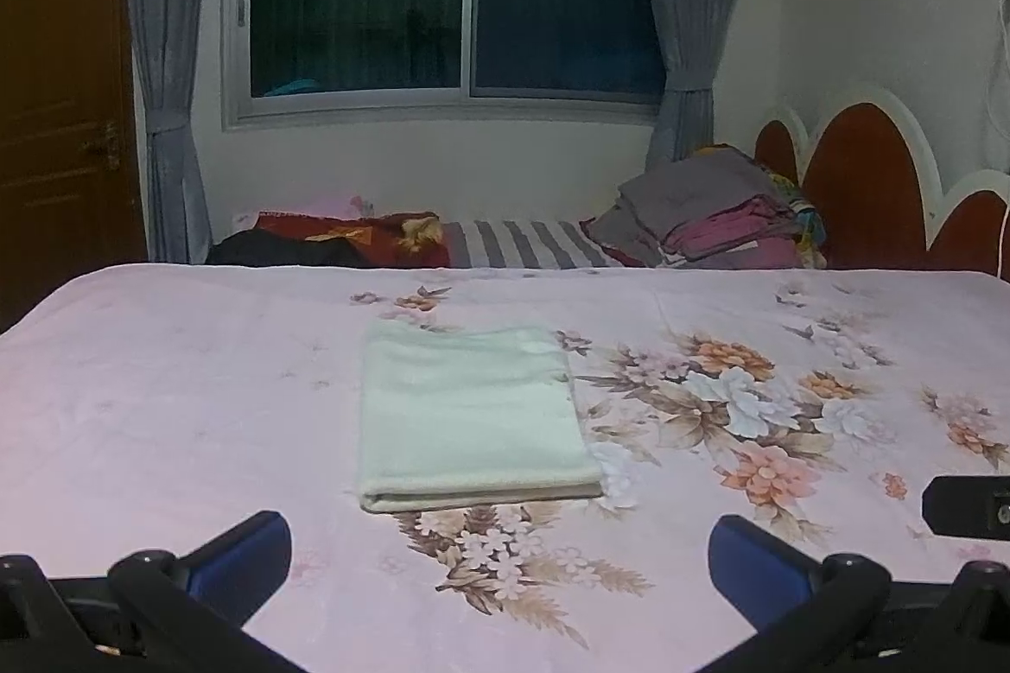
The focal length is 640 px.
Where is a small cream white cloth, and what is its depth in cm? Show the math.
Pixel: (463, 417)
Edges: (360, 416), (576, 416)
Span in the image = 576 - 360 = 216 px
Real span ≈ 17.8 cm
Depth = focal length * real span / span in the image = 640 * 17.8 / 216 = 52.7 cm
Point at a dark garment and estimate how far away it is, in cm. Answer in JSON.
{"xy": [247, 249], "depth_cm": 144.3}
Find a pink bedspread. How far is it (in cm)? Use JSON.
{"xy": [155, 405], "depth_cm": 54.9}
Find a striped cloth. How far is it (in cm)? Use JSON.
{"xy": [549, 245], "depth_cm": 209.9}
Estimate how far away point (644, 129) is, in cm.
232.3
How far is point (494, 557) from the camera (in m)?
0.407
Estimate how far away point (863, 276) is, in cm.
103.8
